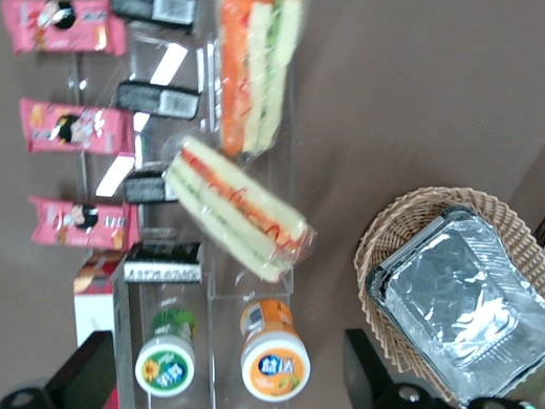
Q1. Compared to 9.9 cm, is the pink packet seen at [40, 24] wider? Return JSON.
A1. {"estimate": false}

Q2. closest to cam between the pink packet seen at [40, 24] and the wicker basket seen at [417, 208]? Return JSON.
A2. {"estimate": "pink packet"}

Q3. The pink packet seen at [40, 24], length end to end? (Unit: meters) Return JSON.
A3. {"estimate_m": 0.120}

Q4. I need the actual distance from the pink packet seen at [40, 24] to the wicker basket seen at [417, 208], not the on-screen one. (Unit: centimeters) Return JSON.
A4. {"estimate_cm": 46.7}

